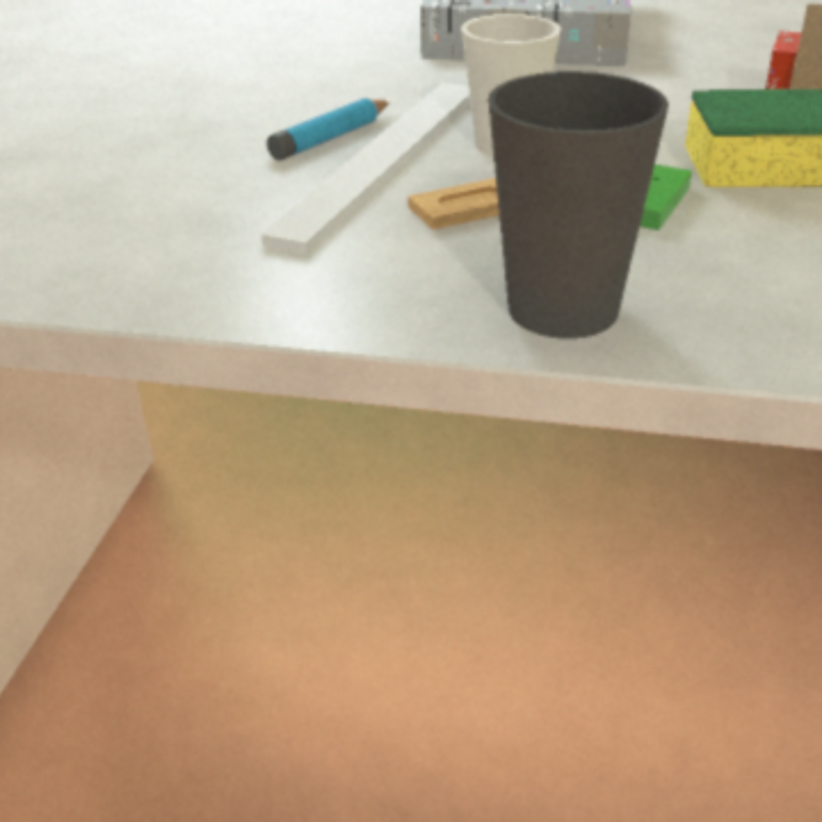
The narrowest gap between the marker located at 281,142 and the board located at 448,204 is 11.0 centimetres.
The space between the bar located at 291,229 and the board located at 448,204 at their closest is 3.0 centimetres.
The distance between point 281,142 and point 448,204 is 13.5 centimetres.
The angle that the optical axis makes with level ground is 36°.
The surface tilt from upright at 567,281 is 7°.
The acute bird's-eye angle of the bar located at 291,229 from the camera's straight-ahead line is 24°.
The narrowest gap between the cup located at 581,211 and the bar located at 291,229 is 12.4 centimetres.
